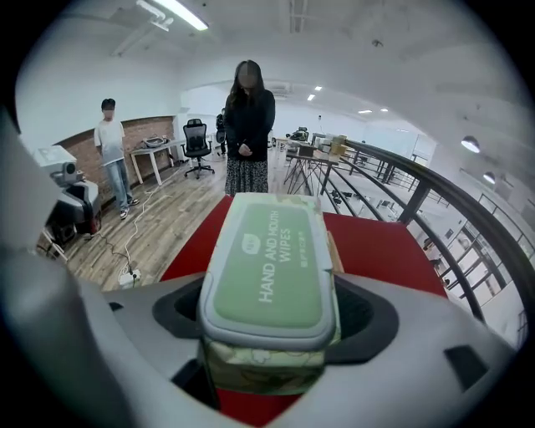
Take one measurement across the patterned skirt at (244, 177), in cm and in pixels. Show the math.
Actual span ≈ 42.2 cm
Endpoints: (226, 177), (267, 177)
Span in the image = 267 - 226 = 41 px
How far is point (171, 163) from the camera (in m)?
3.008
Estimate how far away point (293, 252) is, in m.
0.092
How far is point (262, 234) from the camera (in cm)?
10.1
